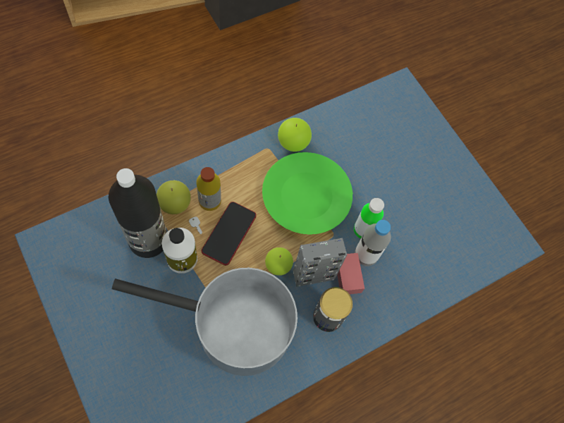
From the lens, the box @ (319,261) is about 1.18 meters away.
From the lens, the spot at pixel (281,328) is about 1.27 meters away.
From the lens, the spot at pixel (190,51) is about 2.45 meters away.
